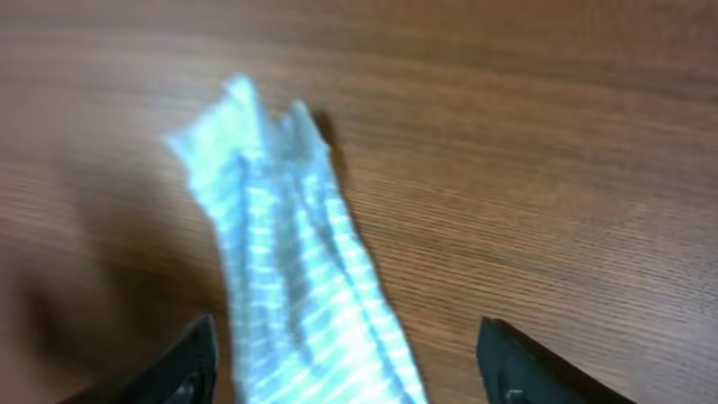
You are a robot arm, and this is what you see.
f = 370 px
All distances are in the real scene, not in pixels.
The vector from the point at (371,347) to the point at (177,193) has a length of fifteen centimetres.
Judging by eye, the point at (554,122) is nineteen centimetres from the camera.
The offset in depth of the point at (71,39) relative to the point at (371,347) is five centimetres.
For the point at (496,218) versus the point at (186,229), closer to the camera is the point at (496,218).
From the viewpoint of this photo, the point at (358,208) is twenty-one centimetres away.
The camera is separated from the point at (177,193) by twenty-three centimetres.
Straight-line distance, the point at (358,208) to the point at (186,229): eleven centimetres.
